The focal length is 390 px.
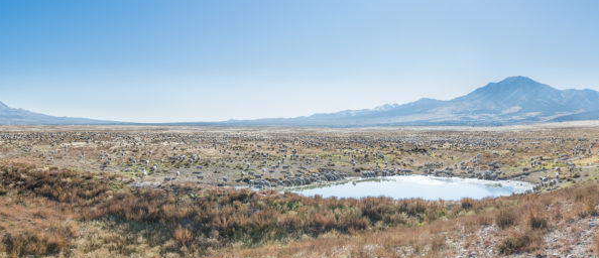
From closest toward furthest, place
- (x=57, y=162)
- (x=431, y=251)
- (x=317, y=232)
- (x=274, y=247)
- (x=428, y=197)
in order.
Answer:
(x=431, y=251)
(x=274, y=247)
(x=317, y=232)
(x=428, y=197)
(x=57, y=162)

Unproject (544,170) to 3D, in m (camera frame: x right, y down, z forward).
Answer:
(22.32, 4.01, 39.76)

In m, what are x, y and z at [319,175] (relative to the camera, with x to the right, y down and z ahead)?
(1.57, 4.54, 37.72)

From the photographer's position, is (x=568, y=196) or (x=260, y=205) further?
(x=260, y=205)

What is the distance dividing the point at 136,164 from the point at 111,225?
2093 centimetres

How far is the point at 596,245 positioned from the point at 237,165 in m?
34.5

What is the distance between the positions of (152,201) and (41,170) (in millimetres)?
13337

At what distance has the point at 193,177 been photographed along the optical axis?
3379 centimetres

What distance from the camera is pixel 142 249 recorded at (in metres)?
17.5

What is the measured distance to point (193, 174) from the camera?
35.1 m

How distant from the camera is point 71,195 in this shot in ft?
79.3

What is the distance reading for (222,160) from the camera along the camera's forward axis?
150 ft

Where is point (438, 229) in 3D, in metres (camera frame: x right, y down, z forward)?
(5.26, 3.97, 16.10)

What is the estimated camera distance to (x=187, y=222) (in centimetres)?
2068

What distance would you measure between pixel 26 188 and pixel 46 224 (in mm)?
9034

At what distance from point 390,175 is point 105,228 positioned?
28.3m

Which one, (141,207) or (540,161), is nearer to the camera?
(141,207)

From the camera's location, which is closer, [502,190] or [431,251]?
[431,251]

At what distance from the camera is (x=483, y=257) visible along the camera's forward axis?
11388 mm

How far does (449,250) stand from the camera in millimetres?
12559

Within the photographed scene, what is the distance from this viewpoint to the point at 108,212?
21.5 meters

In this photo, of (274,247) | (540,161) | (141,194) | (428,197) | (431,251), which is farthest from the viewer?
(540,161)

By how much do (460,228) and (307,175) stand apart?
22.6 metres
